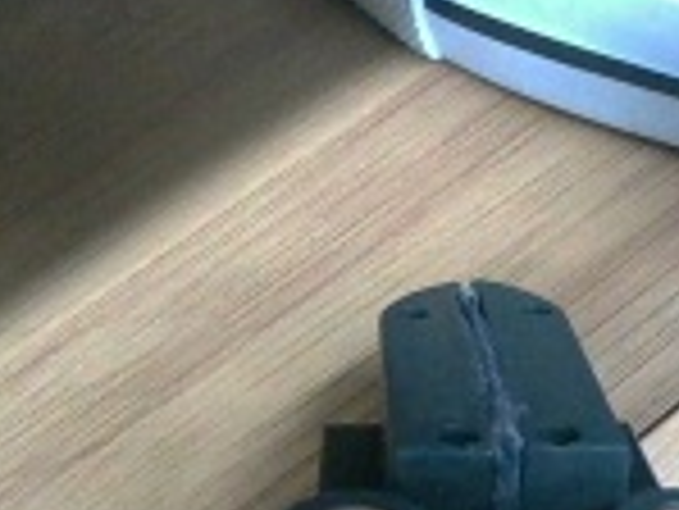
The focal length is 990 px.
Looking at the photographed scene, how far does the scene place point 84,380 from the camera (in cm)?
12.9

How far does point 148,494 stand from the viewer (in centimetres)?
11.7

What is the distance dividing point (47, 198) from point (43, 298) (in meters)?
0.018

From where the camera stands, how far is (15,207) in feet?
0.489

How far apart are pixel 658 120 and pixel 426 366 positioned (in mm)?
59

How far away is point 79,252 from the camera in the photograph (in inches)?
5.56

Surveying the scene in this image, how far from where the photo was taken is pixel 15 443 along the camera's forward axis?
126 mm

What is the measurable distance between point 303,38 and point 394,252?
44mm

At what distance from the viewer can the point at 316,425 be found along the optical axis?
0.385ft

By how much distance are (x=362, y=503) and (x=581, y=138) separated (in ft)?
0.259

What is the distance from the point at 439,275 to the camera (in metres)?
0.127

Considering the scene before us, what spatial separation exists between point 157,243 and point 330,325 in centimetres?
3.0

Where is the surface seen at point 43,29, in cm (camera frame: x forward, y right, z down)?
(17.0, -4.9, -3.7)

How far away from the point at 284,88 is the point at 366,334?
0.046m

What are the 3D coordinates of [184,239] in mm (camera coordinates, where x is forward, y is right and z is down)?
(138, -21, -2)

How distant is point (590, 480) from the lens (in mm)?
74

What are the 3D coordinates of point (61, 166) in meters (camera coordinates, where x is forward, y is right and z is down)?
(0.152, -0.042, -0.013)

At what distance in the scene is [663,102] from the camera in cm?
12.6
